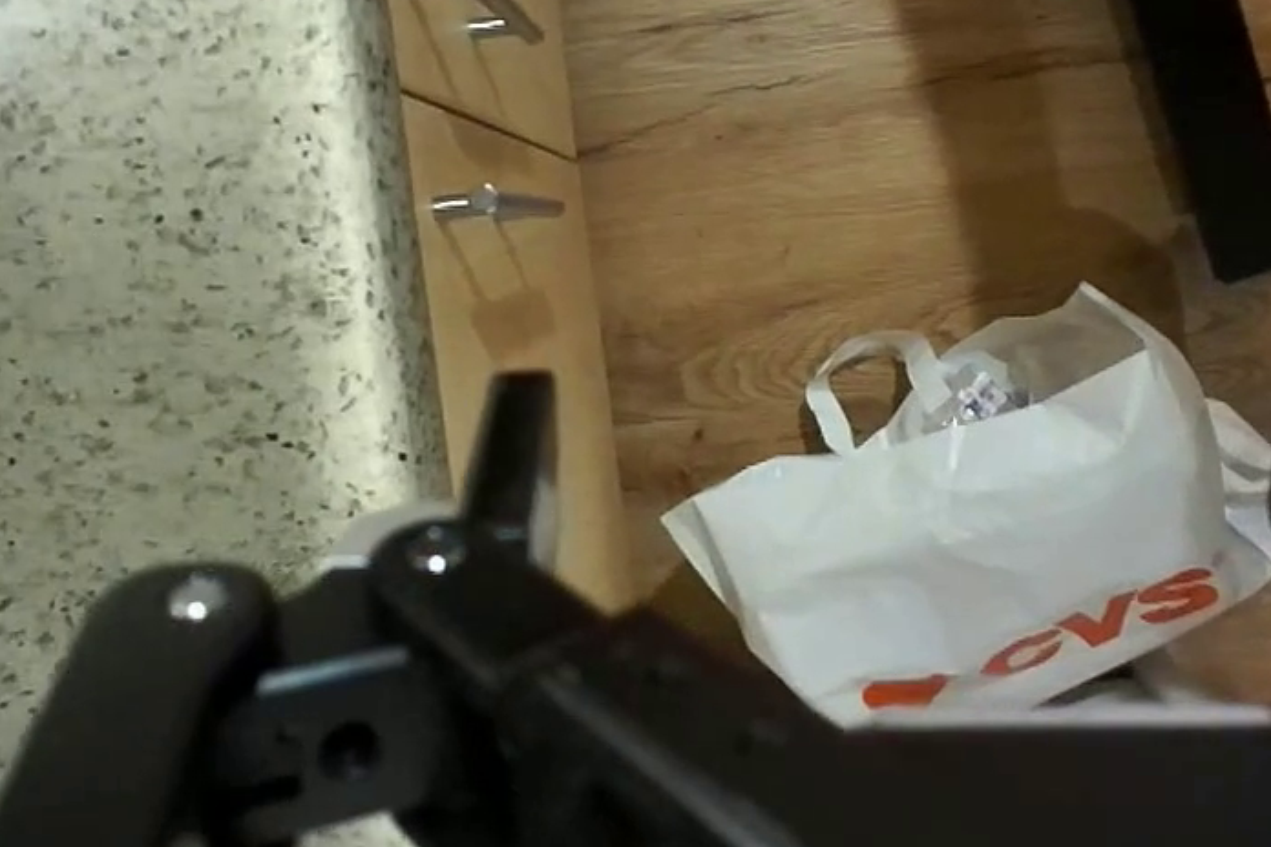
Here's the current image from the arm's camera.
**What does the white bag measure across? Report lengths in inches. Round it.**
14 inches

**Please tell me the depth of the white bag as seen from the camera. Report lengths in inches. Round it.**
35 inches

